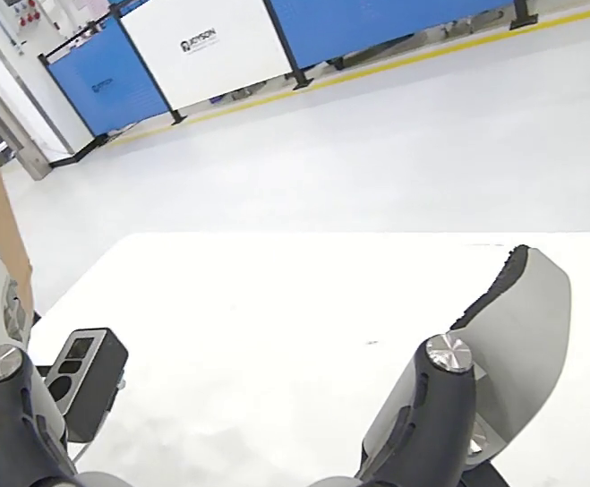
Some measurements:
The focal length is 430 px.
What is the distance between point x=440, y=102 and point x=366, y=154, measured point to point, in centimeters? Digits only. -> 48
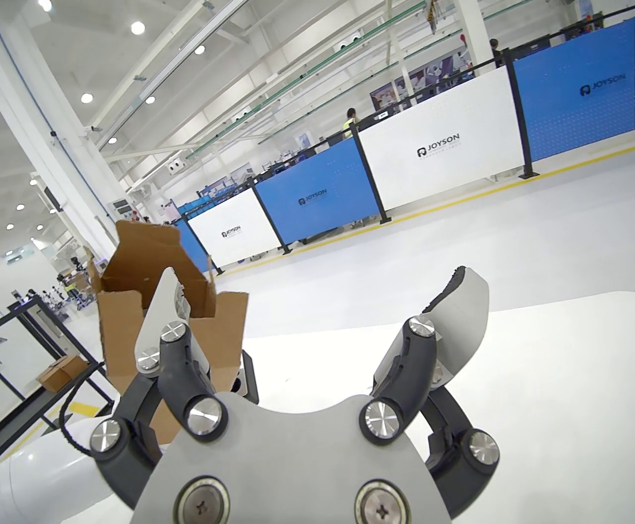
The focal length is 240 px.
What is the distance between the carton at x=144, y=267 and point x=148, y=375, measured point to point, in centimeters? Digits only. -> 12
